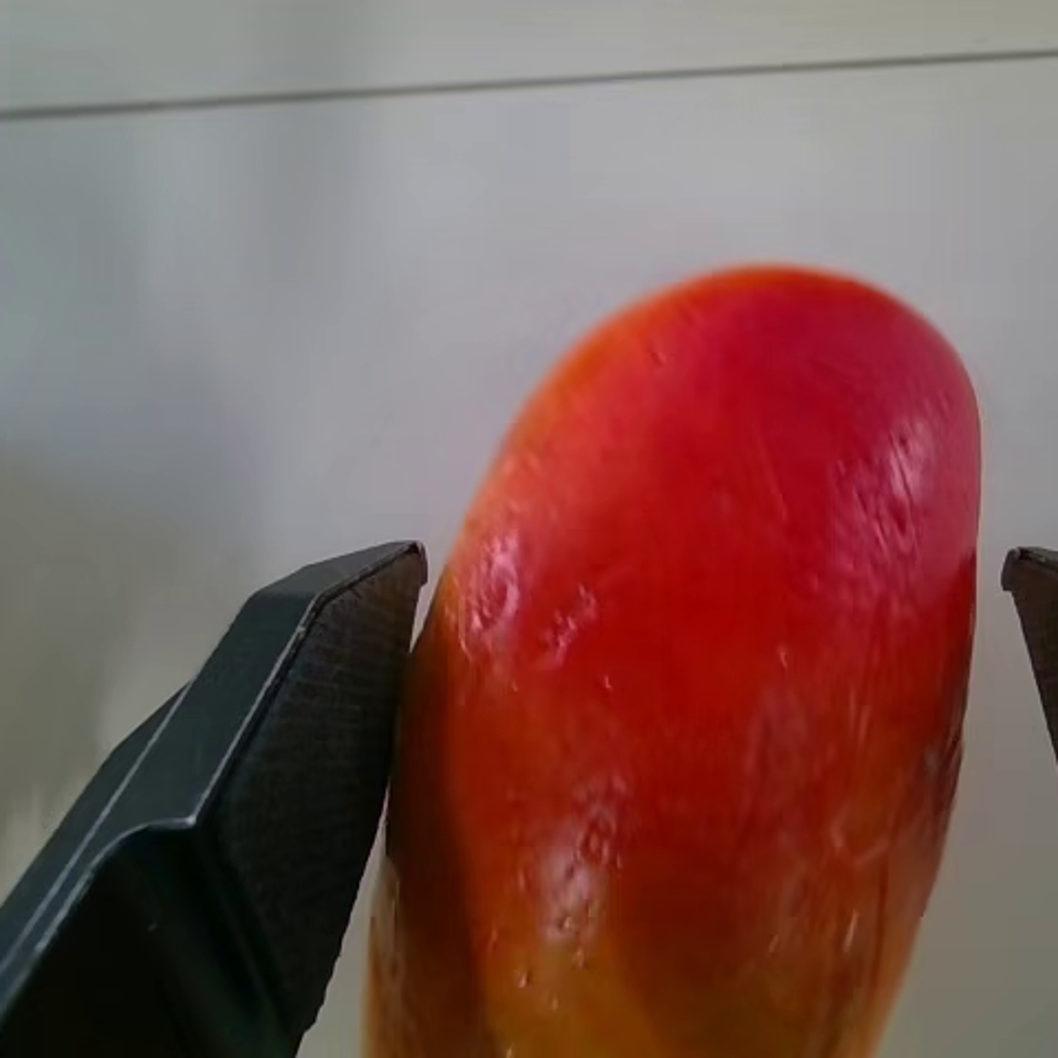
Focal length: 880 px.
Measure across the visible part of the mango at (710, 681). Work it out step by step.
Actual size ≈ 5.0 cm
Opposite edges: (419, 638), (962, 719)
Size in pixels = √((962 - 419)² + (719 - 638)²) = 549 px
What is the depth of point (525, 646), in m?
0.072
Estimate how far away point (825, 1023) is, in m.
0.066
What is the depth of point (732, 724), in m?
0.067
